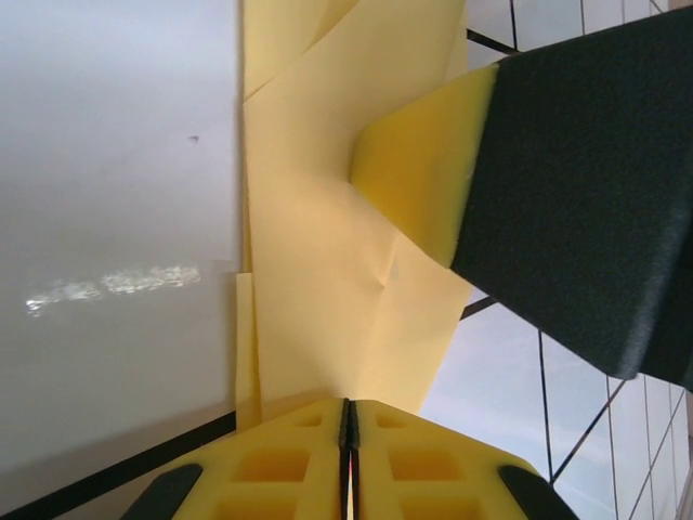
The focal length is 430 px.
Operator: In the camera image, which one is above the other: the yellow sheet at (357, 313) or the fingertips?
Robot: the yellow sheet at (357, 313)
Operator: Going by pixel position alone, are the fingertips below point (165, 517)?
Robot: no
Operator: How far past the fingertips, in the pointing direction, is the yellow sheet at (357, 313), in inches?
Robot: 1.0
